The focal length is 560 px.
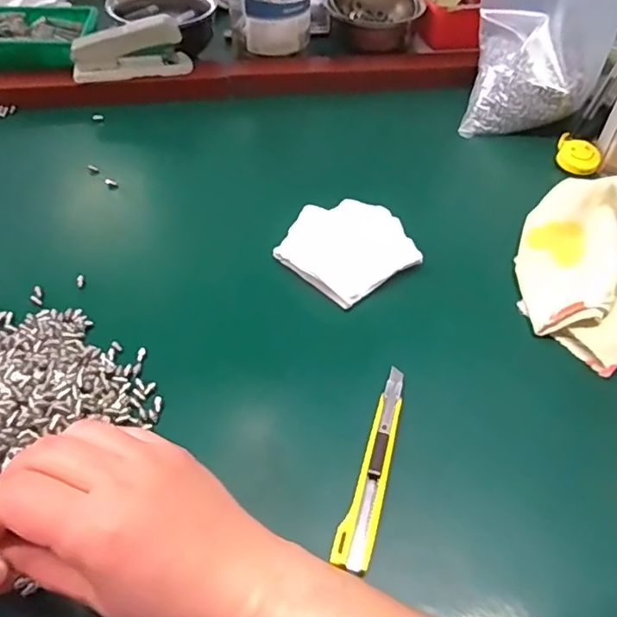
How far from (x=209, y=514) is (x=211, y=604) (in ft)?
0.117

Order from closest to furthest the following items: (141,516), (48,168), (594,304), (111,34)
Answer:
(141,516) < (594,304) < (111,34) < (48,168)

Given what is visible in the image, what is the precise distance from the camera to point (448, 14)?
657 mm

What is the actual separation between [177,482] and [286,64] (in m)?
0.570

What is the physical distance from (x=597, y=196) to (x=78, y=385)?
1.407ft

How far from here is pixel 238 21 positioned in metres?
0.674

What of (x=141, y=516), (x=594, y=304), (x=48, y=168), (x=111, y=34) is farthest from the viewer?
(x=48, y=168)

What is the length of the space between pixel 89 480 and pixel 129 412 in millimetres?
145

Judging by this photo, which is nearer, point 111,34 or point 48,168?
point 111,34

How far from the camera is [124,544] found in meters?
0.231

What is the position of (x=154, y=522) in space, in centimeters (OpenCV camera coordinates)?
(-6.3, 8.8, 23.9)

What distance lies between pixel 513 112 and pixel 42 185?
54.0cm

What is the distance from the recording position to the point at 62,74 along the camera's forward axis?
2.050ft

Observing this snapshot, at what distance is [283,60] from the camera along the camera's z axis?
682 mm

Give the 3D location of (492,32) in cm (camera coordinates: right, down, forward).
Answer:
(21.0, -31.5, 61.3)

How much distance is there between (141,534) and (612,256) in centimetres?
38.3

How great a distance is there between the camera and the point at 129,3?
0.683 meters

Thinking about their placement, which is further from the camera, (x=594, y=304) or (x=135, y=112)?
(x=135, y=112)

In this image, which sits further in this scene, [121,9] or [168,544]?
[121,9]

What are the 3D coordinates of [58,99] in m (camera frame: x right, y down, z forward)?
(-0.283, -0.239, 0.641)

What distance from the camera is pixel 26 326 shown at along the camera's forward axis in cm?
42.6

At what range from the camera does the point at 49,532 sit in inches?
9.08

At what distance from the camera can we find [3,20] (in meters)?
0.660
